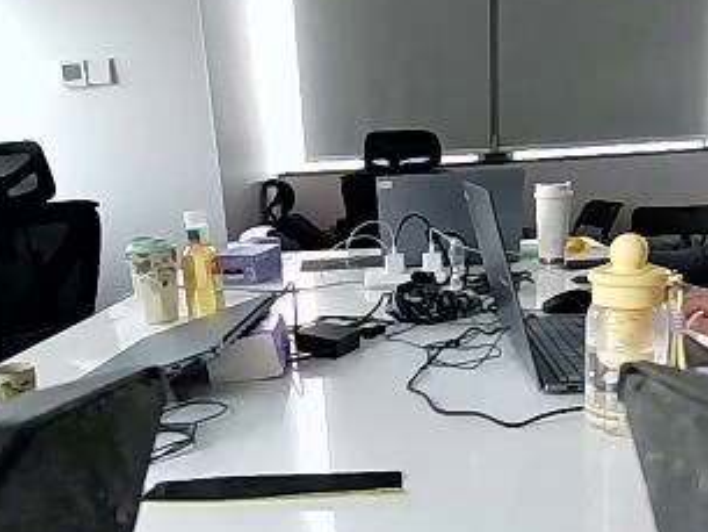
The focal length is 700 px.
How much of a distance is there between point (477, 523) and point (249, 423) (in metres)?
0.32

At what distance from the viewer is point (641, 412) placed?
0.09 metres

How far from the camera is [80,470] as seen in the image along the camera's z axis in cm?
8.0

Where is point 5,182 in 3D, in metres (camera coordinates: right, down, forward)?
(-0.791, -0.184, 1.718)

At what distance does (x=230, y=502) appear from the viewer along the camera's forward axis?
1.885 feet

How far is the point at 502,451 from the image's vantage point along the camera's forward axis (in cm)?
62.8

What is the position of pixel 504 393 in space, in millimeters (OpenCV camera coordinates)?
(169, 143, 769)

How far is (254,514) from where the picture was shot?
0.55m

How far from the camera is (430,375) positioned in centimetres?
85.8

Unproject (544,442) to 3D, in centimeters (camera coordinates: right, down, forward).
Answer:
(17.9, 16.6, 63.8)

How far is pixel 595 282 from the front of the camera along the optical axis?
65.0 centimetres

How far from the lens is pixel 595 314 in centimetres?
65.7

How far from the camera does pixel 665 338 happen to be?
63.0 centimetres
